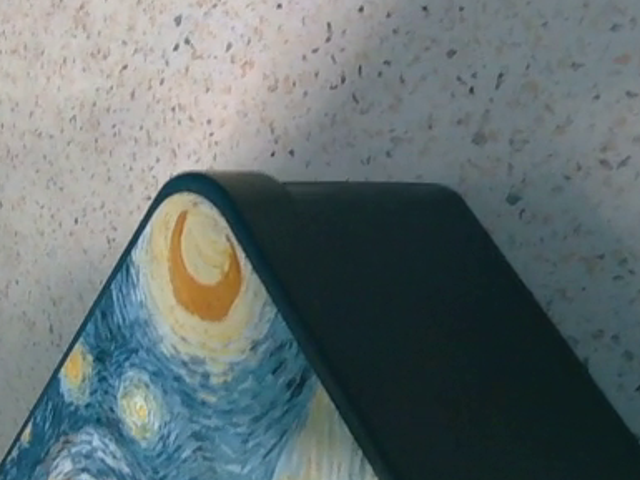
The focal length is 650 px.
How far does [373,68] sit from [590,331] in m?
0.091

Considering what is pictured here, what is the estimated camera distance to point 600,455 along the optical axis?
0.400ft

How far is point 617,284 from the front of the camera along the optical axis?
13.6cm

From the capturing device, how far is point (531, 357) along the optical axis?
0.431ft

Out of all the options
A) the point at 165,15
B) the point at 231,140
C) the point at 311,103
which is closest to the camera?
the point at 311,103

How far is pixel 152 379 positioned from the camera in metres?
0.128

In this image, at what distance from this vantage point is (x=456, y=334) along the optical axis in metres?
0.121

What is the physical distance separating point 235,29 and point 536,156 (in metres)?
0.115

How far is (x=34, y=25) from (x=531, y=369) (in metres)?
0.279

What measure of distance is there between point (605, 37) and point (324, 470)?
10.6 cm

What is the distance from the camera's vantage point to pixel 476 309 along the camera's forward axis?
0.428ft

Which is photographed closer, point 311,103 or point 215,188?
point 215,188

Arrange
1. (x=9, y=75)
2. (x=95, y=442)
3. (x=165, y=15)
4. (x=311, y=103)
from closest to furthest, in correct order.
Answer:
(x=95, y=442), (x=311, y=103), (x=165, y=15), (x=9, y=75)

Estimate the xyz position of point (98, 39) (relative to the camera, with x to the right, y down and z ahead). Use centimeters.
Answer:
(-8.7, -8.0, 27.7)

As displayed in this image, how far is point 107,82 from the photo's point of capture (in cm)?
27.5

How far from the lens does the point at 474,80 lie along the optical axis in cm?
15.8

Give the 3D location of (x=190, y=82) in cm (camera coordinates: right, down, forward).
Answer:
(-4.4, -5.5, 23.7)

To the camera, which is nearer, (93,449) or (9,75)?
(93,449)

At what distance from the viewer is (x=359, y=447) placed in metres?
0.092

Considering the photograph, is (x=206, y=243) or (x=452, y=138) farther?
(x=452, y=138)

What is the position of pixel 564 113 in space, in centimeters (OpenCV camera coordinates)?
(5.5, -2.9, 14.3)

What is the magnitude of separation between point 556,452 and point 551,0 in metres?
0.098

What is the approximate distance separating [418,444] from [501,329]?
4.4 cm
